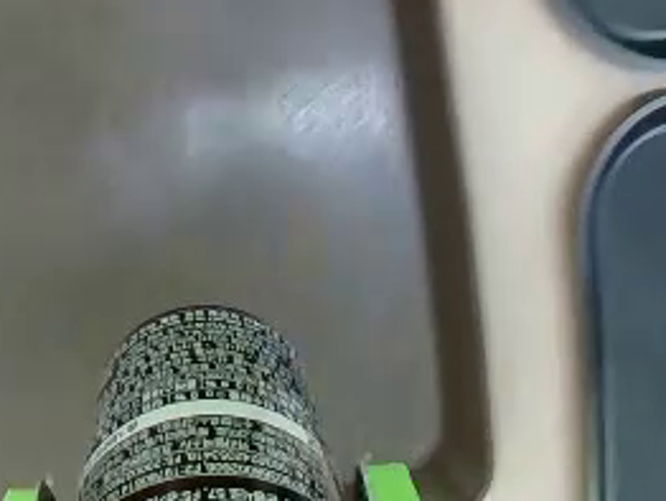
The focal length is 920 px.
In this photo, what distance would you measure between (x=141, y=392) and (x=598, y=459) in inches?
12.64

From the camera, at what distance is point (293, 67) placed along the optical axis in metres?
0.376

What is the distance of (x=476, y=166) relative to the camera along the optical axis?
39.3 cm

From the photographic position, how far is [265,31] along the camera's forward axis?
1.220ft

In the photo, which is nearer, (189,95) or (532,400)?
(189,95)

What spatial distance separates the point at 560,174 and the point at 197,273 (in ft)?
0.537

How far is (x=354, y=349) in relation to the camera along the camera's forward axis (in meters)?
0.400

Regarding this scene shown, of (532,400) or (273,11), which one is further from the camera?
(532,400)

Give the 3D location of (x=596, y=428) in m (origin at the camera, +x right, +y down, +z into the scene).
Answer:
(0.125, 0.082, 0.416)

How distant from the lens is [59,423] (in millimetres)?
396

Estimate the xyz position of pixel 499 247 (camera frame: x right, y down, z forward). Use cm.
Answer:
(7.3, -0.1, 40.0)

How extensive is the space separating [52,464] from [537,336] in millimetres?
227

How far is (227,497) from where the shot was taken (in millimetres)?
117

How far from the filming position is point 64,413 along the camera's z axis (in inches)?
15.55

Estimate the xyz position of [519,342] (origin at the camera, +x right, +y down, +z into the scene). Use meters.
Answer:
(0.084, 0.040, 0.408)

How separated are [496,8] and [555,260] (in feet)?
0.366

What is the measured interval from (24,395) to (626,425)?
0.917 feet

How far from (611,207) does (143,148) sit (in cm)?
20.6

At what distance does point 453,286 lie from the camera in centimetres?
39.4

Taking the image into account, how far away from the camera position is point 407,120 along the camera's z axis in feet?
1.259
